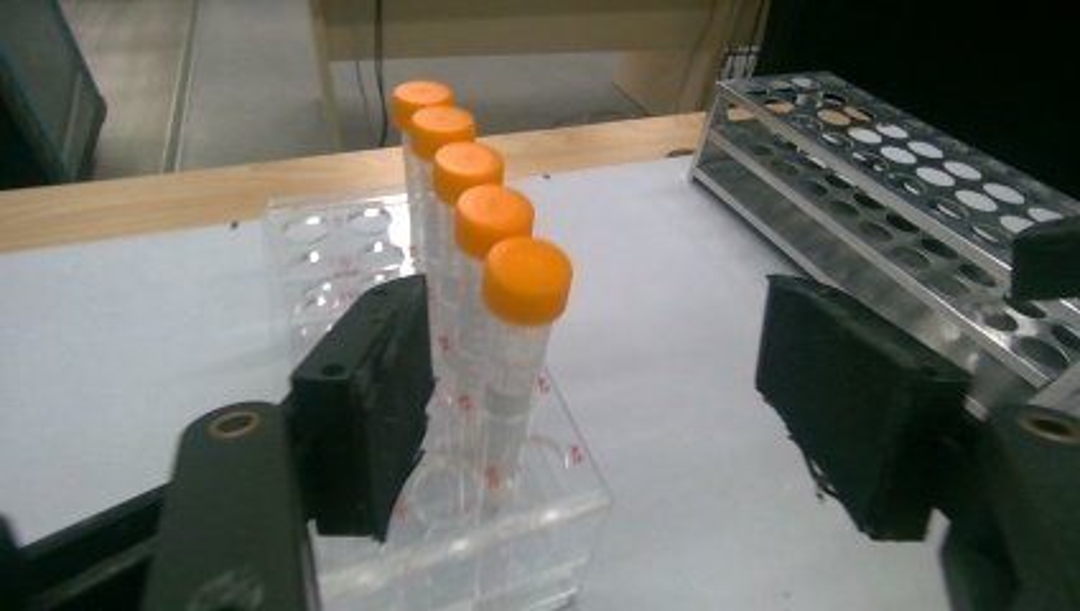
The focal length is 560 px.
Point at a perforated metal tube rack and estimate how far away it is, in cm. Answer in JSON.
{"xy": [951, 210], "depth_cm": 26.5}
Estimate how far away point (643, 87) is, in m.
2.06
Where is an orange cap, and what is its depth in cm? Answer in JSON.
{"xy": [525, 266], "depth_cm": 12.8}
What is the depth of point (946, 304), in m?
0.26
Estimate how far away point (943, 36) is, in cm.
104.0
